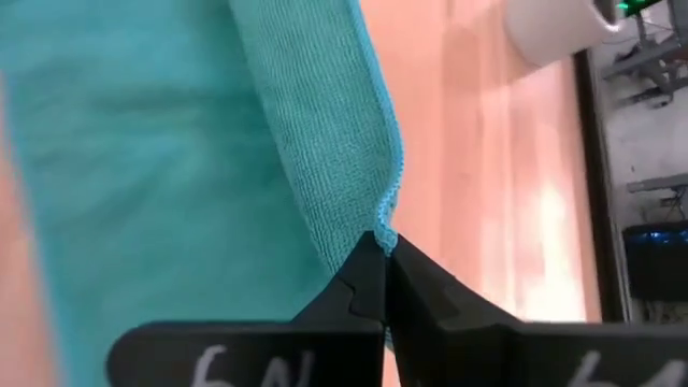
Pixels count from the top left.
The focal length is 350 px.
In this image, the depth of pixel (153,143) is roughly 17cm.
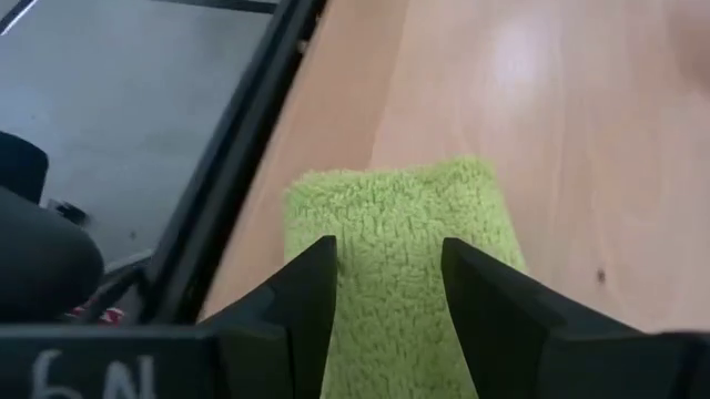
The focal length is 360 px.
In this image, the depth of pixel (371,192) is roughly 12cm.
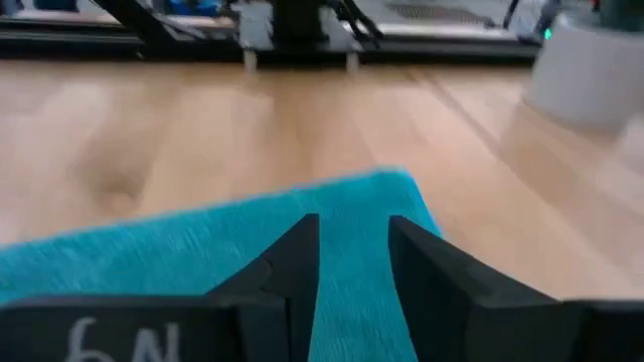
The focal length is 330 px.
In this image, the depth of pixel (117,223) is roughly 16cm.
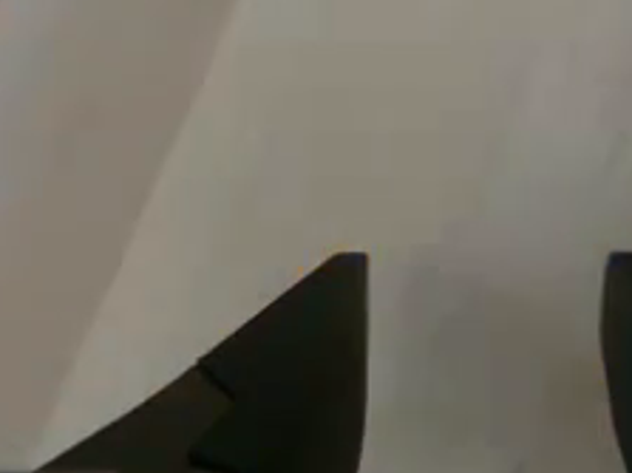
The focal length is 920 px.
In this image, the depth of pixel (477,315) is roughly 11cm.
